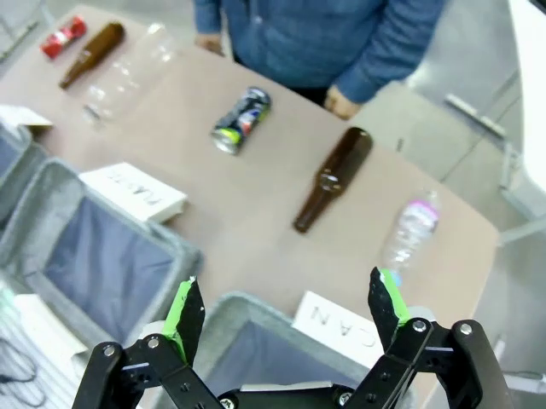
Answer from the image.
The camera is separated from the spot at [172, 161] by 19.7 inches.
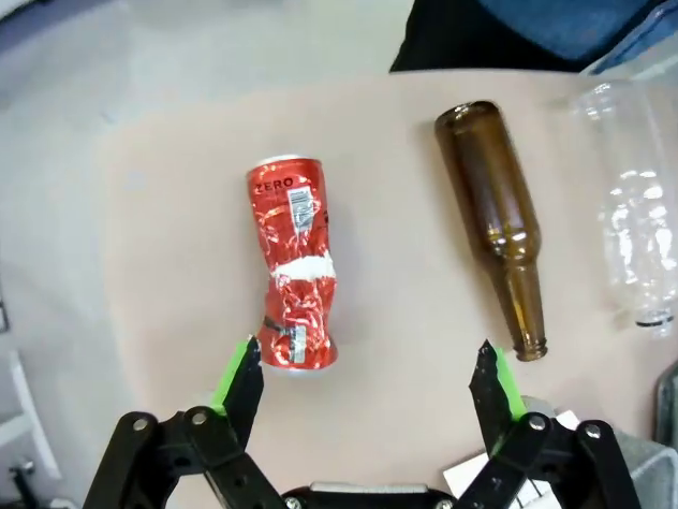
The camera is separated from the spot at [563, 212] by 12.2 inches.
